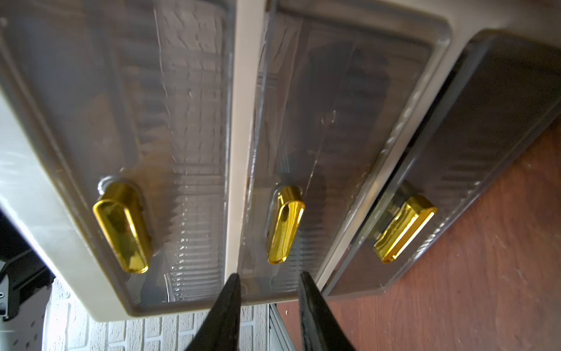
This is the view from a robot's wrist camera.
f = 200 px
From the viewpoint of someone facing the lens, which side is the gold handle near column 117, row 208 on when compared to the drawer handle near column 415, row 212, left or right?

right

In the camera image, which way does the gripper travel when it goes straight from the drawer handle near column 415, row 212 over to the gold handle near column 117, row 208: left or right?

left

